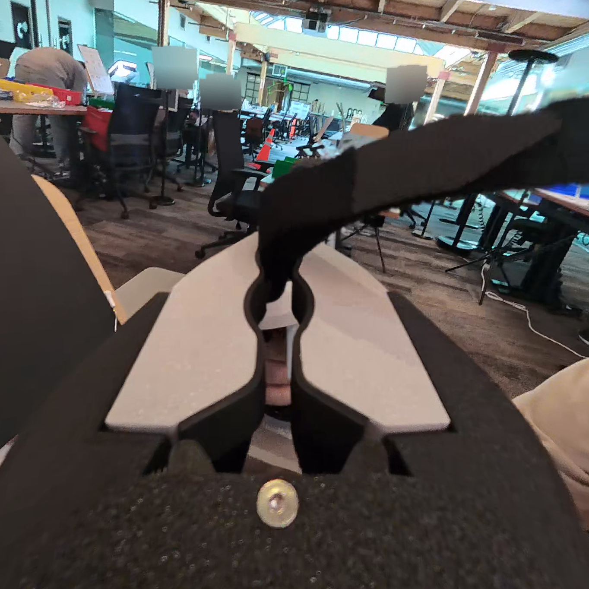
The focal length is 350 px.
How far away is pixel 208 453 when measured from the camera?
72 mm

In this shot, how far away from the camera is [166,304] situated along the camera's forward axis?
0.297 ft

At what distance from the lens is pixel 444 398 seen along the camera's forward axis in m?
0.07

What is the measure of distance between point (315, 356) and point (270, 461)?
1.493 feet

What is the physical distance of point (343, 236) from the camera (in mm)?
3503

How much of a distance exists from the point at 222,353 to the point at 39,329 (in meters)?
0.34

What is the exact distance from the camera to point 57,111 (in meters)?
2.26

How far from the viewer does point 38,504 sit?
2.14 inches

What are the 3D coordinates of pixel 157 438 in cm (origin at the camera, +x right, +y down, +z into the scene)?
(-2.4, 2.5, 6.3)

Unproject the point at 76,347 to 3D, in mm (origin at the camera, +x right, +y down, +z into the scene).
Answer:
(-225, 53, 360)

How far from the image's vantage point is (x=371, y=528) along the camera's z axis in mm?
50

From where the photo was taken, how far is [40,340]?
1.071 ft

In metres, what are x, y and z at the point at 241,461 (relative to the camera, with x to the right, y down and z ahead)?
(-0.064, 0.199, 0.441)

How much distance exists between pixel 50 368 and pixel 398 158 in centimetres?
37.5

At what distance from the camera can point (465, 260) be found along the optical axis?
3.65 m

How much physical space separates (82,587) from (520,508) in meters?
0.06
